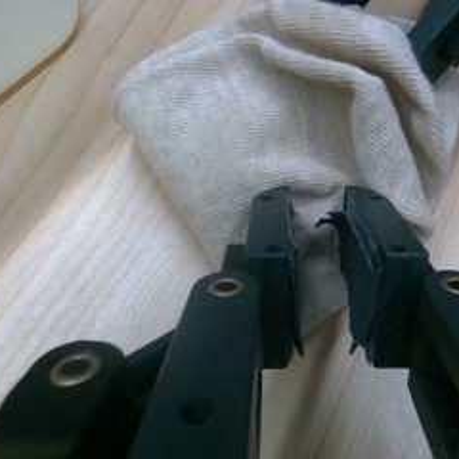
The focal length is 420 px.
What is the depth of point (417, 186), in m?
0.11
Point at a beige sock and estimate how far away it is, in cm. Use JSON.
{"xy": [287, 100], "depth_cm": 10.8}
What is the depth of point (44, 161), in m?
0.13
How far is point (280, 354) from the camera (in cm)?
7.6
